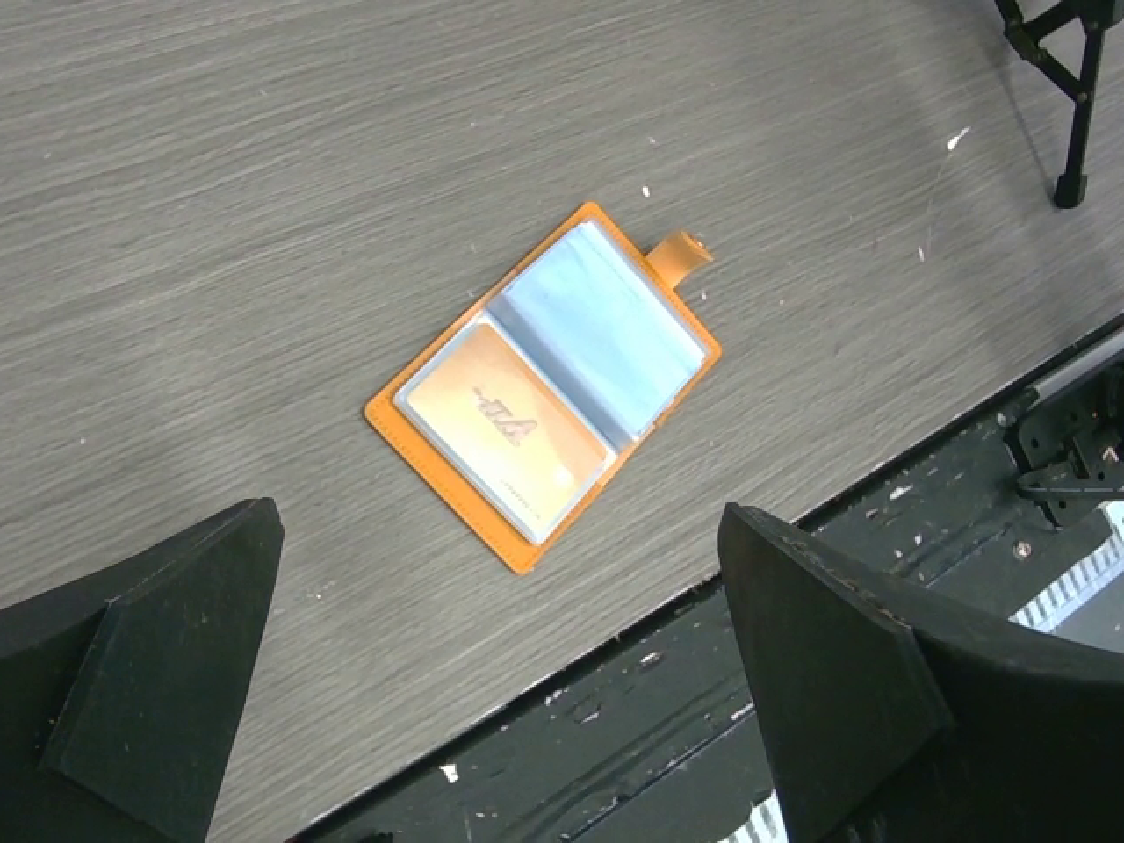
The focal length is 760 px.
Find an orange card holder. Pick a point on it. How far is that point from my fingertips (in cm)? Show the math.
Where the fingertips would meet: at (494, 517), depth ~ 14.9 cm
Orange card holder: at (497, 413), depth ~ 34.5 cm
Forward = object depth - fingertip depth = 34.5 - 14.9 = 19.6 cm
Right of the fingertips ~ -0.3 cm
Down from the fingertips ~ -2.3 cm
Distance = sqrt(forward**2 + right**2 + down**2) = sqrt(19.6**2 + (-0.3)**2 + (-2.3)**2) = 19.7 cm
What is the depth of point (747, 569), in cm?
13.1
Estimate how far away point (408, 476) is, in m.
0.336
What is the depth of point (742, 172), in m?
0.417
